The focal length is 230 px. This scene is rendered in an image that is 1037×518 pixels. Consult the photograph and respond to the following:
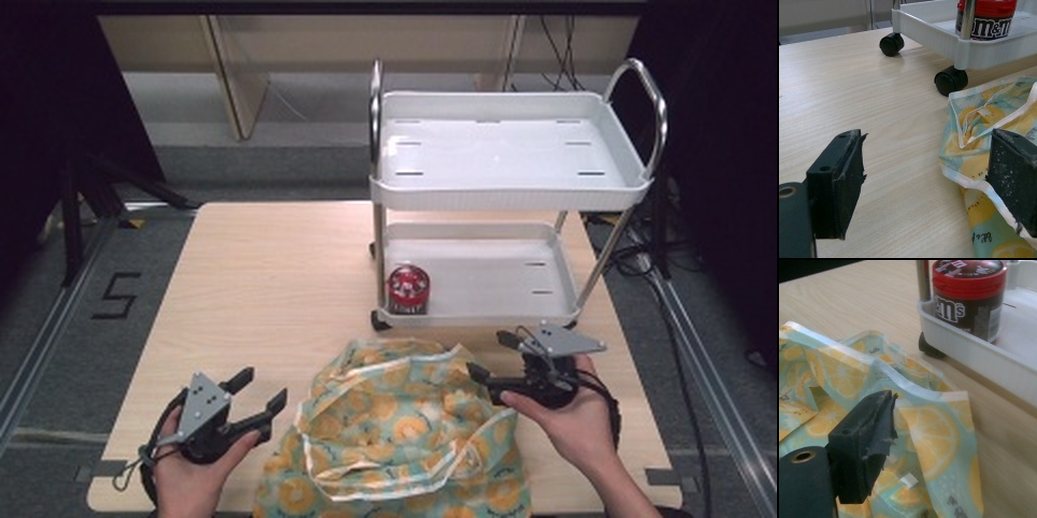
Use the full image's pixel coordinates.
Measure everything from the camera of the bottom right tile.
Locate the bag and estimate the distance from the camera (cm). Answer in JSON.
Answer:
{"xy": [801, 384], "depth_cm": 24.9}

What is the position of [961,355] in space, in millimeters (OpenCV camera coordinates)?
(49, -31, 210)

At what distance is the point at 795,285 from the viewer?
503 millimetres

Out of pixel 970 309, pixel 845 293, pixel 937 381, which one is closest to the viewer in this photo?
pixel 970 309

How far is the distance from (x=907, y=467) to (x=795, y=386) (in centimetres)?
15.2

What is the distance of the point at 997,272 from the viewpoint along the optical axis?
0.176 m

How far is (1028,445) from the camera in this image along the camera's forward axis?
7.64 inches

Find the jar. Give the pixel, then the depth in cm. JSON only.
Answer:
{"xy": [967, 295], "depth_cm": 18.2}

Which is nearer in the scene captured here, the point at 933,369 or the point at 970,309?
the point at 970,309

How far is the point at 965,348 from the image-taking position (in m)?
0.200

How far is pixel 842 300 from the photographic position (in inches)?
17.14

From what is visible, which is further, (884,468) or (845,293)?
(845,293)

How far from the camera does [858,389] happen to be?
0.646 ft

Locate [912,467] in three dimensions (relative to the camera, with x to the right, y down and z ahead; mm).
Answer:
(4, 54, 164)

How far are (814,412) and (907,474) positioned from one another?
0.128m

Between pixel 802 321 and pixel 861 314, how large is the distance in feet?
0.295

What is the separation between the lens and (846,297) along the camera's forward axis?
444mm

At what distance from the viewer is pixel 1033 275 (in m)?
0.306

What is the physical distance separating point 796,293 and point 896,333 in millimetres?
251
